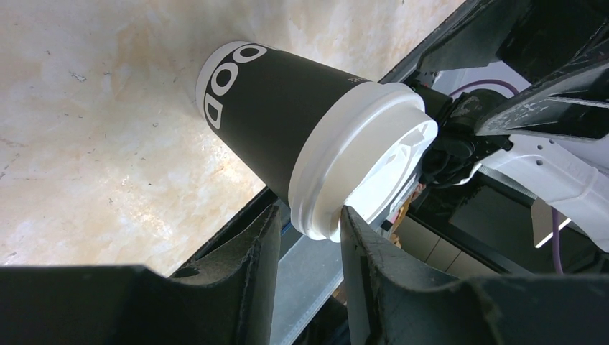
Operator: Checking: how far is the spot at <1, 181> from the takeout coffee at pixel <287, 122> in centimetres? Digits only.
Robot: 12.9
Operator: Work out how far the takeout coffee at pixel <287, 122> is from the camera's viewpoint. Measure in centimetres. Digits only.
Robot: 14.0
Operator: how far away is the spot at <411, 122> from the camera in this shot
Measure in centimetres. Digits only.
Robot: 13.0
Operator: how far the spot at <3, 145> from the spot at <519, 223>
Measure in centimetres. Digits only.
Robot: 502.4
